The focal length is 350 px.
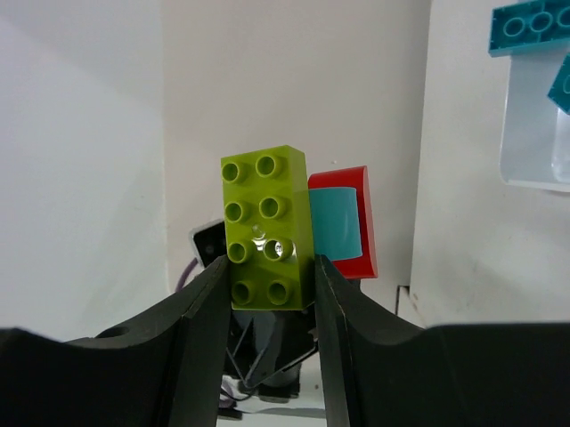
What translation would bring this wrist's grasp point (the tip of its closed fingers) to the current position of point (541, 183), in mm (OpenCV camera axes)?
(177, -41, 85)

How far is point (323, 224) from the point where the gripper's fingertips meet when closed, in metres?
0.03

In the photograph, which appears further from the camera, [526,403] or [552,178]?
[552,178]

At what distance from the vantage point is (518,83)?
277 mm

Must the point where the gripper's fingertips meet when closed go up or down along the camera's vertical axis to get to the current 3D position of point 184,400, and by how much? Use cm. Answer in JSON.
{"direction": "down", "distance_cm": 2.0}

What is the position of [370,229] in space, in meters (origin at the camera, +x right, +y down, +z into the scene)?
(0.045, 0.007, 0.186)

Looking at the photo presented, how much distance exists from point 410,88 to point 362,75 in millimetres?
103

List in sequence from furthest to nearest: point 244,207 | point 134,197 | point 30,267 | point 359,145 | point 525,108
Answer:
point 30,267 > point 134,197 > point 359,145 > point 525,108 > point 244,207

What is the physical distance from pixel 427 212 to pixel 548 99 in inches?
14.33

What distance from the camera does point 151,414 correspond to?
6.3 cm

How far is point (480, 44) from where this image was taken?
1.405 feet

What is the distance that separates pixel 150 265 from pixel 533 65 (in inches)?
33.26

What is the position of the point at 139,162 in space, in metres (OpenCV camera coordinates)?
(-0.350, -0.127, 0.833)

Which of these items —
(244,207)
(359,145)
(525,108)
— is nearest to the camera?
(244,207)

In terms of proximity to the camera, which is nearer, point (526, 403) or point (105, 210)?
point (526, 403)

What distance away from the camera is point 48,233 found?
893 mm

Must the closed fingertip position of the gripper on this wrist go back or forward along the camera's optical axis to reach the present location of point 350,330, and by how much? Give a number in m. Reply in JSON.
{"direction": "back", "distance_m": 0.078}

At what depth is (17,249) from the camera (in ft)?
2.99

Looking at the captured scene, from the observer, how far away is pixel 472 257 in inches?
17.20

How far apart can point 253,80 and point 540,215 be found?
606 mm

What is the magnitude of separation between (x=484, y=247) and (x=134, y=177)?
751 millimetres

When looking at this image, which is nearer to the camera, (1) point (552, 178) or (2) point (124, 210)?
(1) point (552, 178)

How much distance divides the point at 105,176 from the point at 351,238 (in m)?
0.84

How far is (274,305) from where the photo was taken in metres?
0.13

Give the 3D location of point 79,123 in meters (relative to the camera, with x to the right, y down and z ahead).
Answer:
(-0.494, -0.222, 0.832)

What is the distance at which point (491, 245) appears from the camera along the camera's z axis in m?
0.39

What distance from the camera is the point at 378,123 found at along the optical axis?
74.4 centimetres
